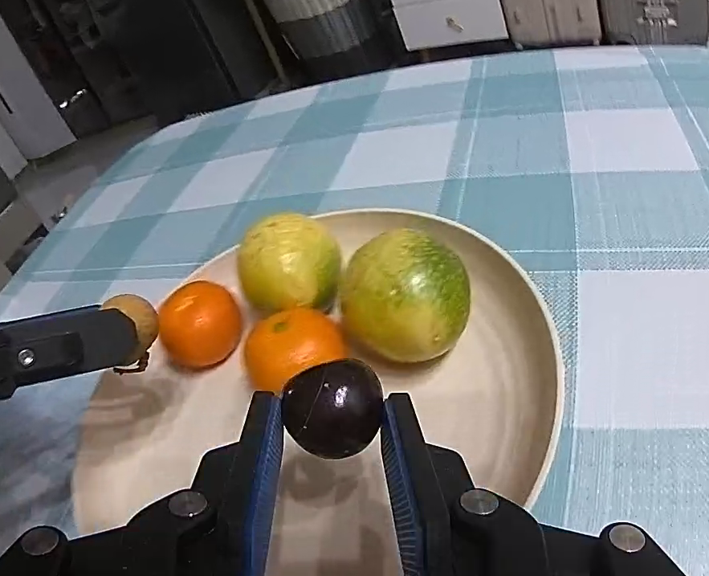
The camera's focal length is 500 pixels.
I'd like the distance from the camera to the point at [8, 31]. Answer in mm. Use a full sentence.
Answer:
The point at [8, 31] appears at a camera distance of 2124 mm.
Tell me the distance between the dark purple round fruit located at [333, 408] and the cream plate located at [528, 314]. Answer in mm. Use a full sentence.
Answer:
Measured point to point, the dark purple round fruit located at [333, 408] and the cream plate located at [528, 314] are 91 mm apart.
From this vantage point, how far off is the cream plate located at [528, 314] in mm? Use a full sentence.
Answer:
The estimated depth of the cream plate located at [528, 314] from the camera is 174 mm.
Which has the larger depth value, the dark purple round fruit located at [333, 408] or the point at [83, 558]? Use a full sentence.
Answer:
Out of the dark purple round fruit located at [333, 408] and the point at [83, 558], the one further from the camera is the dark purple round fruit located at [333, 408].
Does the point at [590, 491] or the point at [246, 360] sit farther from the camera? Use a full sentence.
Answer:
Of the two, the point at [590, 491] and the point at [246, 360], the farther is the point at [246, 360].
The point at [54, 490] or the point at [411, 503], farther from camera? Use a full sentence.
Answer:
Comparing the point at [54, 490] with the point at [411, 503], the object at greater depth is the point at [54, 490].
